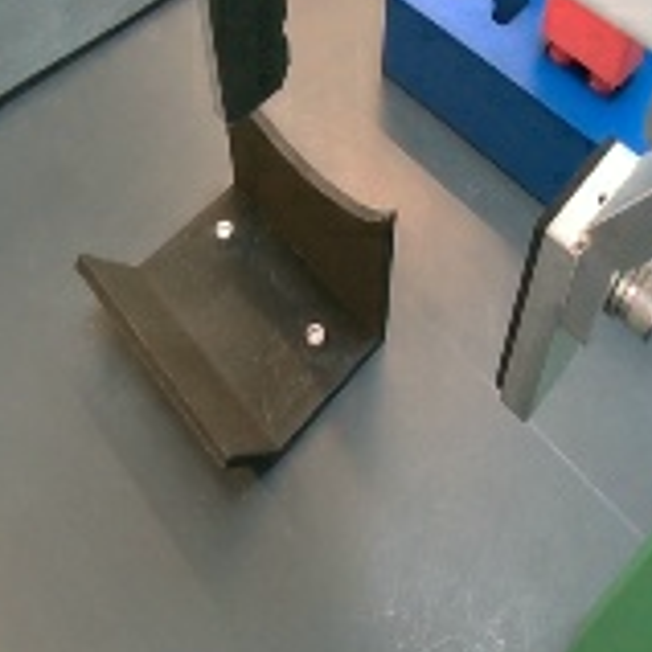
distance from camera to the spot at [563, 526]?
29.7 centimetres
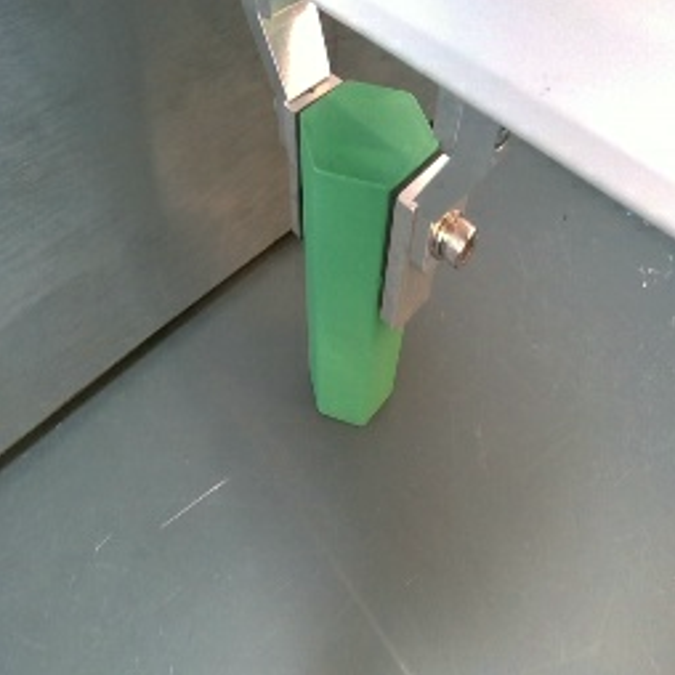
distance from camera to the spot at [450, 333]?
21.4 centimetres
